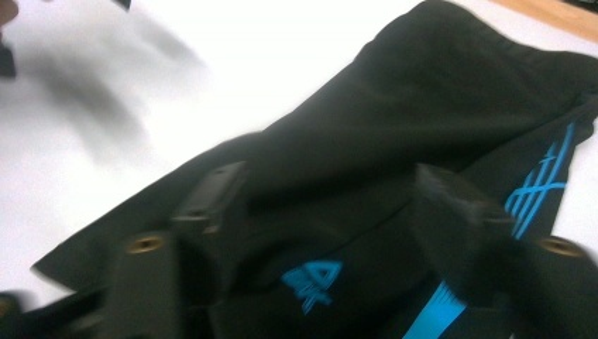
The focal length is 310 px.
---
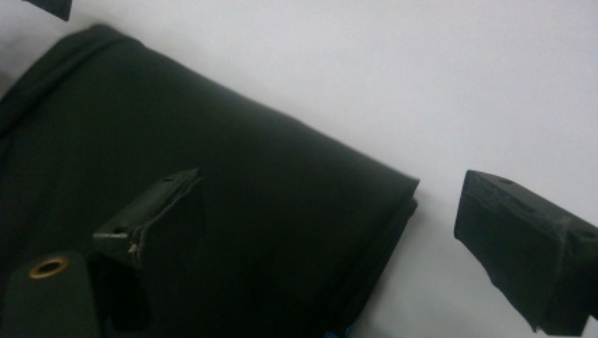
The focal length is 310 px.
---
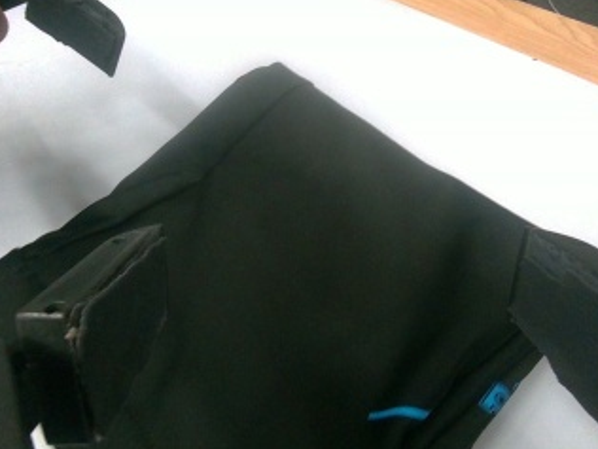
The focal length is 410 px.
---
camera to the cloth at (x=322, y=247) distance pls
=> 195 mm
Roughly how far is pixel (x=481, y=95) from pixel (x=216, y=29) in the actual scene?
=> 210 mm
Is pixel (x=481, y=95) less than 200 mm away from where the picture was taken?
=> No
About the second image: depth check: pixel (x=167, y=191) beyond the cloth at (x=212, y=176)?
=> No
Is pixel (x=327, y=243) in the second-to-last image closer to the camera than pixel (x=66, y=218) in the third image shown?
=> Yes
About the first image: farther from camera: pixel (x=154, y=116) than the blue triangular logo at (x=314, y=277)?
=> Yes
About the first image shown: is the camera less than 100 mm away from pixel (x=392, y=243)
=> No
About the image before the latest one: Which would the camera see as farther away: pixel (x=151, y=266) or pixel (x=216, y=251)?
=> Pixel (x=216, y=251)
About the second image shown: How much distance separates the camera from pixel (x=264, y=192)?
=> 131 mm
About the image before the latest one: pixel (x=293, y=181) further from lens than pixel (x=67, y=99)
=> No
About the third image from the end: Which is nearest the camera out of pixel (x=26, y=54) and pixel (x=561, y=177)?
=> Pixel (x=561, y=177)
